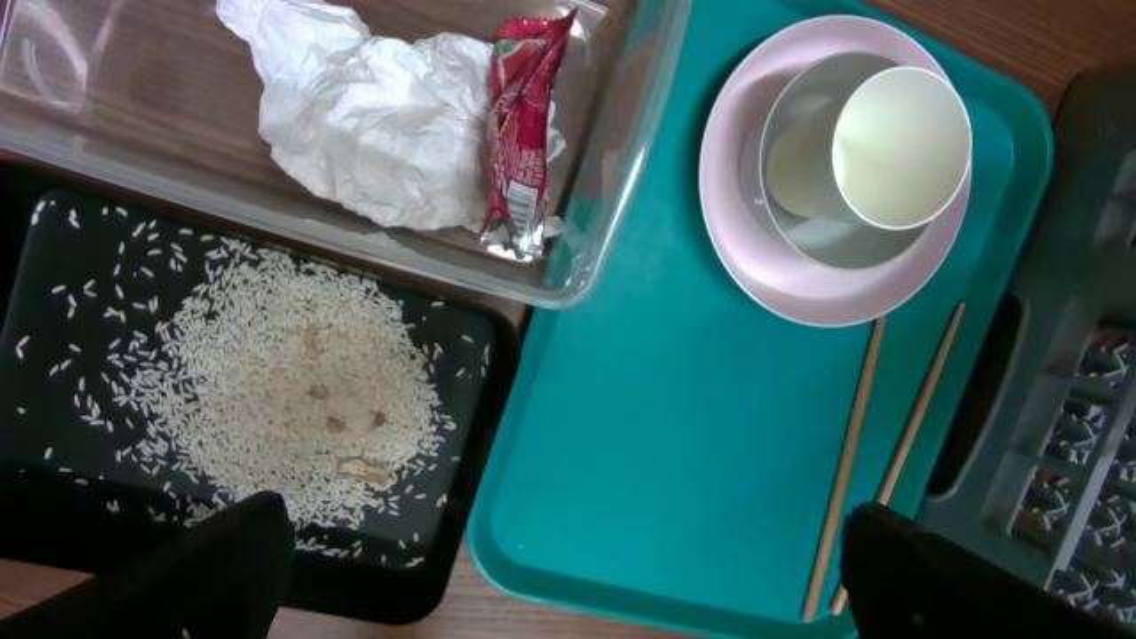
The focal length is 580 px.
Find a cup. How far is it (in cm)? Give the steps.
Position in the image: (870, 160)
Edge pixels: (859, 223), (882, 69)
Apparent span = √((882 - 859)² + (223 - 69)²) = 156 px
Actual span ≈ 7.2 cm
Depth = focal length × actual span / apparent span = 580 × 7.2 / 156 = 26.8 cm
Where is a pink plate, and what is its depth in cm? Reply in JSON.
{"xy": [822, 295], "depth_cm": 37.6}
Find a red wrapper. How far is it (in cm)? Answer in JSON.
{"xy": [529, 43], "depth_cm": 30.9}
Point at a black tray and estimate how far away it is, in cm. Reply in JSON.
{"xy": [61, 531], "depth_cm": 31.7}
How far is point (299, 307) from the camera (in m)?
0.324
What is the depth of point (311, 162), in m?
0.286
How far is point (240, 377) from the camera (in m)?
0.323
